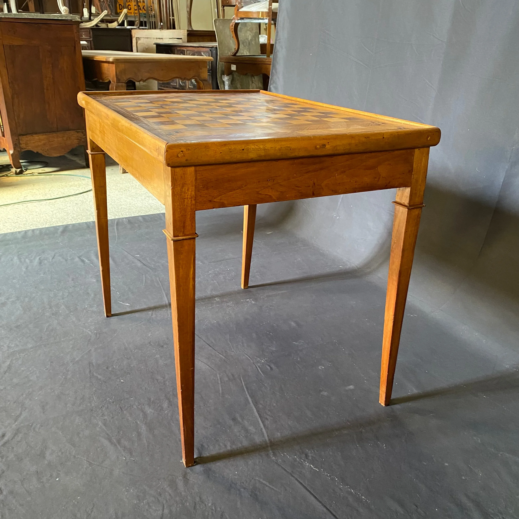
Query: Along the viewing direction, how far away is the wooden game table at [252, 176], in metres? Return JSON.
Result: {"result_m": 1.85}
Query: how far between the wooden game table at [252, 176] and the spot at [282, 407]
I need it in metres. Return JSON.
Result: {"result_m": 0.80}
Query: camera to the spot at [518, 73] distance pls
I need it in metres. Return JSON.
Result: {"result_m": 2.46}
